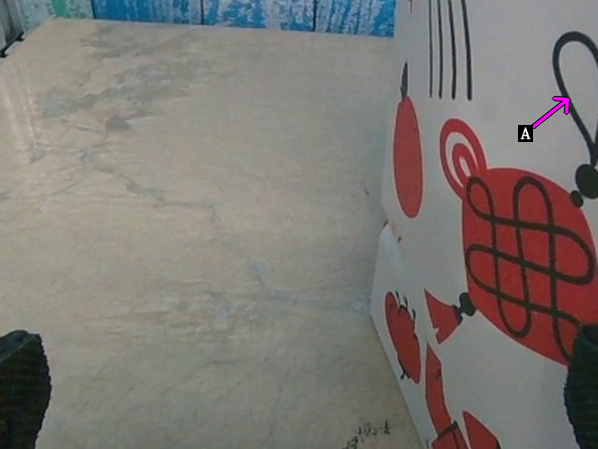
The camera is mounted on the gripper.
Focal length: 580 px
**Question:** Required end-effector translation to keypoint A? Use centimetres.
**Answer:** Right: 4.0 cm / up: 4.1 cm / forward: 1.2 cm

